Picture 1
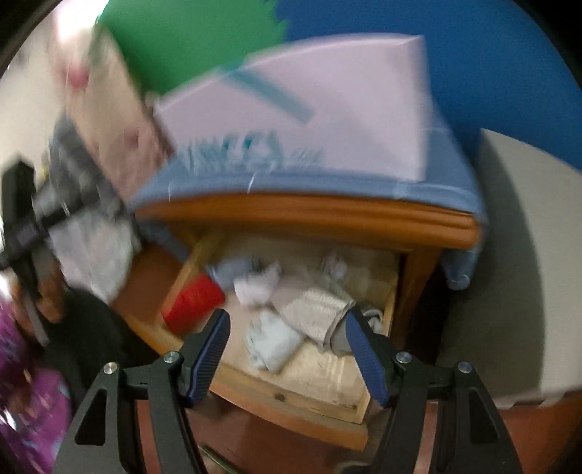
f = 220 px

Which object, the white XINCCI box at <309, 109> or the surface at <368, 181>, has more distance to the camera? surface at <368, 181>
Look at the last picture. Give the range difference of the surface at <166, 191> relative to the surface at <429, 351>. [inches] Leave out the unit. -7.5
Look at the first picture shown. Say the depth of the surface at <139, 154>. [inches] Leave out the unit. 24.6
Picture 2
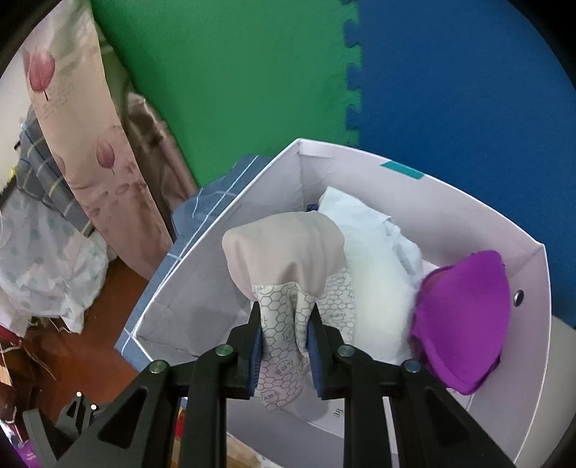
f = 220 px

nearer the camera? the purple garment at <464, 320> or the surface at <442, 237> purple garment at <464, 320>
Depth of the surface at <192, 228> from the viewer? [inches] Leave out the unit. 12.2
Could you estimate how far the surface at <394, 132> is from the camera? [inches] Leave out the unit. 11.3
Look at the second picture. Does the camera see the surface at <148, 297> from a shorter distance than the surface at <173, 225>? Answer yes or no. yes
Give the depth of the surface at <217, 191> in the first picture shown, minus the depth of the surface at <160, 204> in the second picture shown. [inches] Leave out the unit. -14.3
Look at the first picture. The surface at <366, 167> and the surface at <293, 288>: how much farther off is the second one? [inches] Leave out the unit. 6.0
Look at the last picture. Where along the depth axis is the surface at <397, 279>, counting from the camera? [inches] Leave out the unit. 6.2
